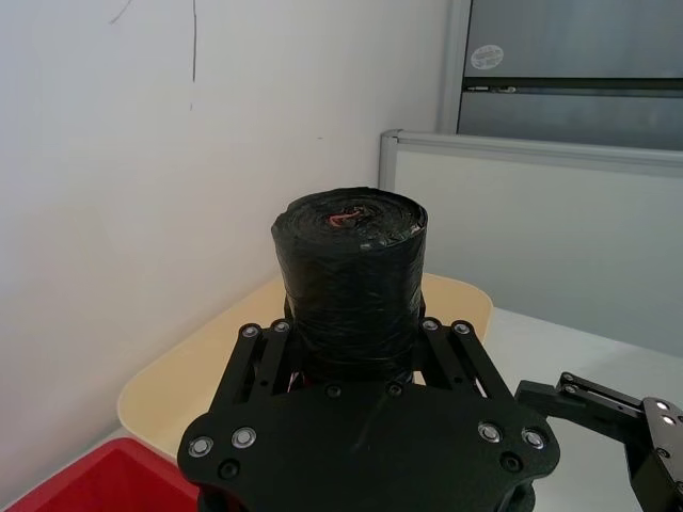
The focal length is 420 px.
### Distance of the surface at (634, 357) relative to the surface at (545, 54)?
Roughly 52.5 cm in a straight line.

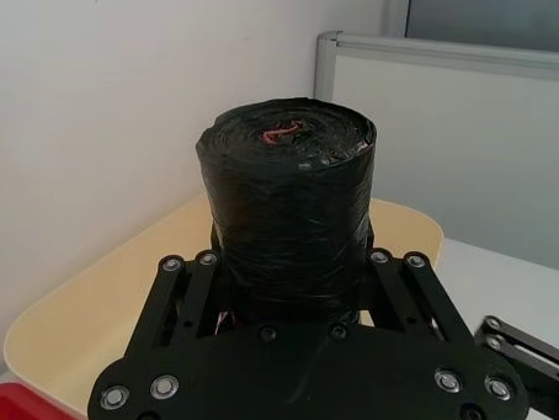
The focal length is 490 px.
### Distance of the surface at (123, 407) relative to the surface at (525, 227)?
Roughly 63.2 cm in a straight line.

